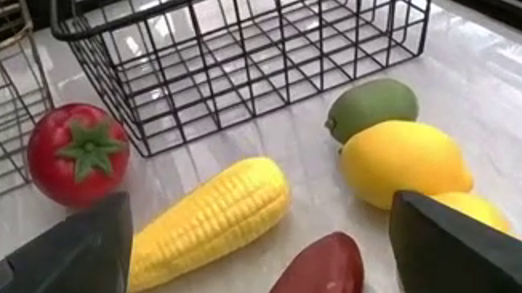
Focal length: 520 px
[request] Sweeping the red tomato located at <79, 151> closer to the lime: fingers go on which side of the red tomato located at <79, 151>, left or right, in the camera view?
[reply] left
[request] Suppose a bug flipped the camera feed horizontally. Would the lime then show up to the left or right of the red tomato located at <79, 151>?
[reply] left
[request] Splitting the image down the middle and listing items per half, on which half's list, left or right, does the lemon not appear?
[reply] left
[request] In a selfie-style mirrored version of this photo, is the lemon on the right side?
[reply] no
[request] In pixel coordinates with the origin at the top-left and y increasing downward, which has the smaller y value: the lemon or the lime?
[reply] the lime
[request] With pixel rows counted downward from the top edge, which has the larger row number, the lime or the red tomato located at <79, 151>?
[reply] the red tomato
